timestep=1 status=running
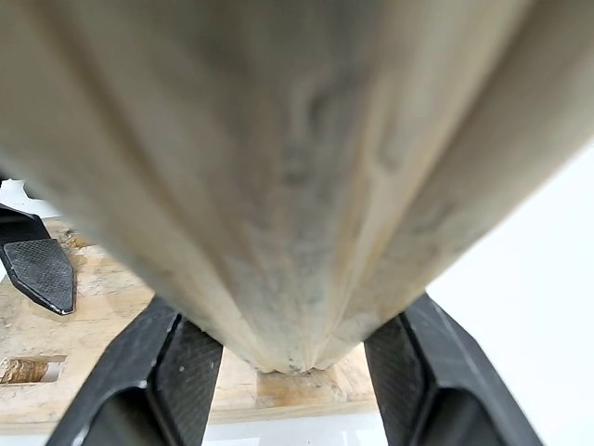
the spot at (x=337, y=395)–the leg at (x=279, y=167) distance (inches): 3.7
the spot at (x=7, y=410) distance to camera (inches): 5.0
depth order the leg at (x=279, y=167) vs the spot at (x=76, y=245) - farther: spot at (x=76, y=245)
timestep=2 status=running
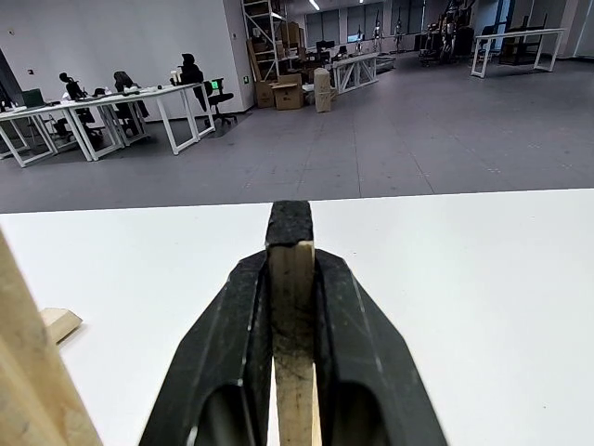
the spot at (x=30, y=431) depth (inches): 2.6
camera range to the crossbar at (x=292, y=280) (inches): 3.1
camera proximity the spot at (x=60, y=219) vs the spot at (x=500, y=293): spot at (x=500, y=293)
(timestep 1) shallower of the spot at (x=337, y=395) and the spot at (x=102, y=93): spot at (x=102, y=93)
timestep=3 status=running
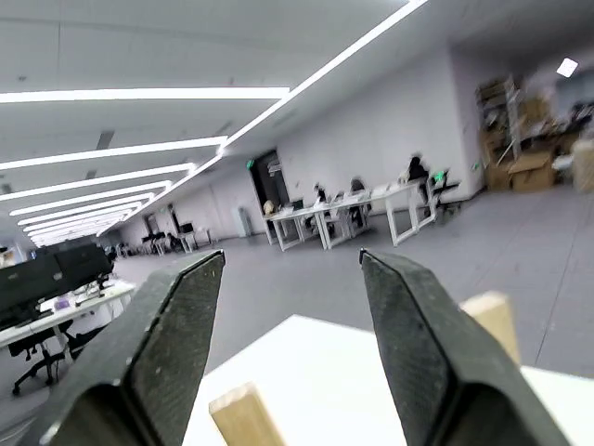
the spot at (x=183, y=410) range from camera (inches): 2.7
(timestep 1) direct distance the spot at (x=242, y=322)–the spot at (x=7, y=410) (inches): 5.8
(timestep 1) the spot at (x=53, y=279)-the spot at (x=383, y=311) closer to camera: spot at (x=383, y=311)
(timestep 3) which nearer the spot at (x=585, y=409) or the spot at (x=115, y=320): spot at (x=115, y=320)
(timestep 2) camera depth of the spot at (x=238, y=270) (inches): 3.1
